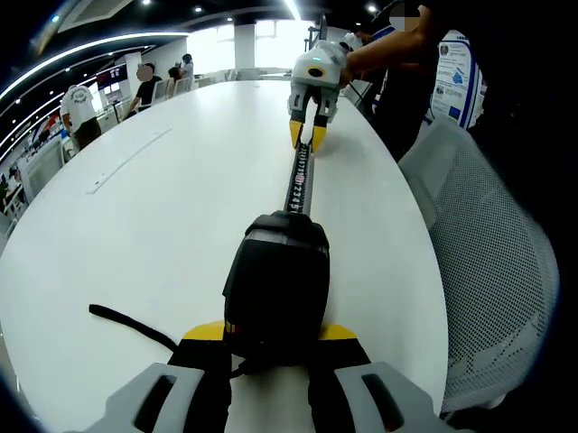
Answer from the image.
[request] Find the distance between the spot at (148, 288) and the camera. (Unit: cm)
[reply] 15.0 centimetres, roughly.
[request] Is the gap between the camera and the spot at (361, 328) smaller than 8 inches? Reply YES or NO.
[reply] YES.
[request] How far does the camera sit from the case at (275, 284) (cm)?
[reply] The camera is 8.3 centimetres from the case at (275, 284).
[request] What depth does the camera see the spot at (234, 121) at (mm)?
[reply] I'd say 439 millimetres.
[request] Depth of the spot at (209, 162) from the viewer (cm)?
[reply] 29.2 centimetres, roughly.
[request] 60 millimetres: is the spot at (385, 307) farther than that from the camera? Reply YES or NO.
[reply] YES.
